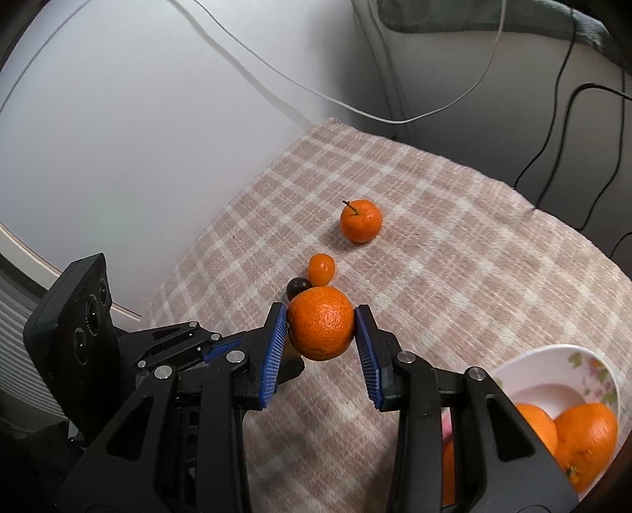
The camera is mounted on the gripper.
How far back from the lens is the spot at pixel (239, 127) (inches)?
11.2 in.
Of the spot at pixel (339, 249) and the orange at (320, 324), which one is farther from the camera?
The spot at pixel (339, 249) is deeper.
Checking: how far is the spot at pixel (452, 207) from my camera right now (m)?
Around 0.194 m.
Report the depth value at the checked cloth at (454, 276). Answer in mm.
That's 167 mm.
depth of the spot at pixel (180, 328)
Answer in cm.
About 16.2 cm.
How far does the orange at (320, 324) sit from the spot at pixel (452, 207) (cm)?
Best guess: 16.6 cm.
